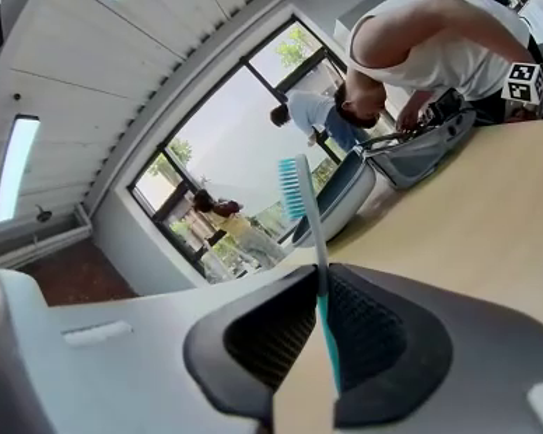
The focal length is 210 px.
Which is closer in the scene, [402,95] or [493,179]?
[493,179]

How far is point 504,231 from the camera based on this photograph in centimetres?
19.6

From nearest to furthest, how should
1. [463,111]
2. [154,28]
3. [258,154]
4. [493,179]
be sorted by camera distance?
[493,179]
[463,111]
[154,28]
[258,154]

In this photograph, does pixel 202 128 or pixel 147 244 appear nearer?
pixel 202 128

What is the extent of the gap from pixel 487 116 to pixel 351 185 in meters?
0.440

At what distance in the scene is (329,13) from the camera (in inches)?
64.54

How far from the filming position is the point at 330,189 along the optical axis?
0.842m

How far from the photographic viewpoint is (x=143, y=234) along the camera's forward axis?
300.1 cm

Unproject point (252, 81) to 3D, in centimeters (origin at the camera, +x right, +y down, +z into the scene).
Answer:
(-31.4, -166.4, 235.8)

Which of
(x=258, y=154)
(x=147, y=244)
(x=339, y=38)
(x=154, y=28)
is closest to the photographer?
(x=154, y=28)

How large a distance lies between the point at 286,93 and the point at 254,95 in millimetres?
414

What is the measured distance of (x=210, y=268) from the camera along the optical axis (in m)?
3.255

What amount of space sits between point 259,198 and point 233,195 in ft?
1.182

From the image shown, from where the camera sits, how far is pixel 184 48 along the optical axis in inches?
74.05

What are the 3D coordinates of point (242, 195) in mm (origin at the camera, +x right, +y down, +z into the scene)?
(-378, -276, 2831)

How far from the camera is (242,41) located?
1.953 metres

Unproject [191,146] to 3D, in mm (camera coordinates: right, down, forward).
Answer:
(-1113, -898, 2773)

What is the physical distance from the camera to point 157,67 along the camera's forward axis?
6.261ft

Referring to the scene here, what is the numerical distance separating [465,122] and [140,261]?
12.577 feet

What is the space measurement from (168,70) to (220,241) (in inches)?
89.54

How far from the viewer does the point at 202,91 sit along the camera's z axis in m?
2.395

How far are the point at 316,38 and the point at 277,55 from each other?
1.823 ft

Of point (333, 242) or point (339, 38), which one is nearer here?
point (333, 242)
